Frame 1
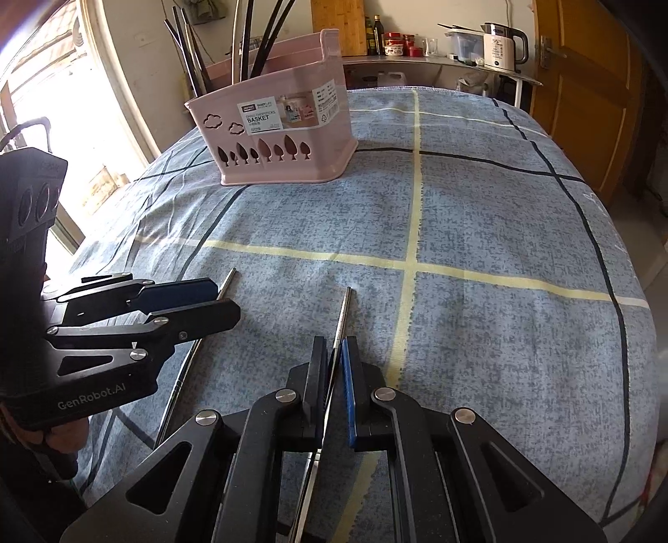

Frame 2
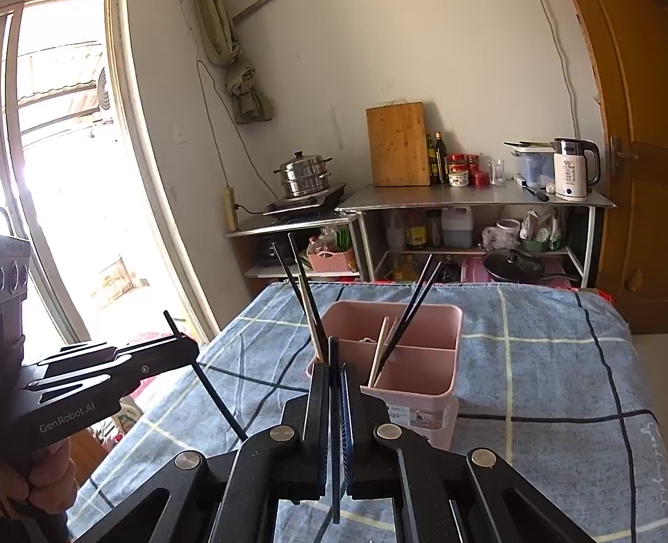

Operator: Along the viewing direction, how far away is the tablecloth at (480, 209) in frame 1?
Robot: 163 mm.
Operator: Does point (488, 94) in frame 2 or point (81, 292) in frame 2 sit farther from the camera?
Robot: Point (81, 292) in frame 2.
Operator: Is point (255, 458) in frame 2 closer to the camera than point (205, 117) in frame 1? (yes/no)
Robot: Yes.
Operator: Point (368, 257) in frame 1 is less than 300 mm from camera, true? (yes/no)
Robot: Yes.
